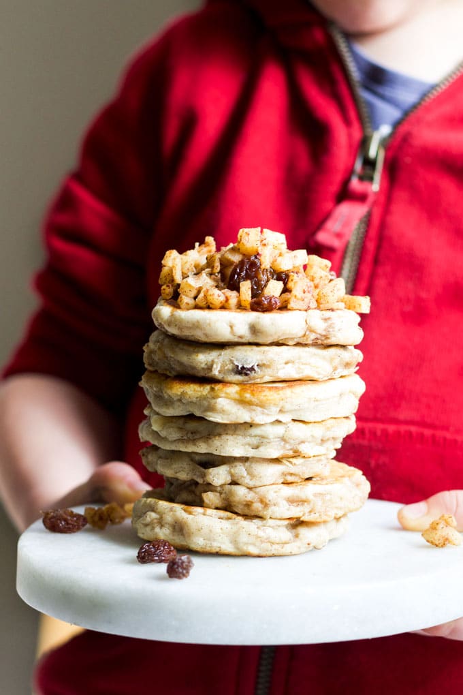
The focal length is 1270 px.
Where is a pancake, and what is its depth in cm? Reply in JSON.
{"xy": [253, 398], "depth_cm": 44.4}
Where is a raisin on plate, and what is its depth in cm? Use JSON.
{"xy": [63, 520], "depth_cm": 47.3}
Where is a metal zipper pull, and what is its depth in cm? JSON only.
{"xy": [354, 195], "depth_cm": 58.7}
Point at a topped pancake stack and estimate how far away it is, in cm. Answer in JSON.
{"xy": [249, 400], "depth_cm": 44.4}
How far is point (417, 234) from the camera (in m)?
0.582
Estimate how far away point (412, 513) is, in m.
0.484
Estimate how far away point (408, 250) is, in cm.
57.9
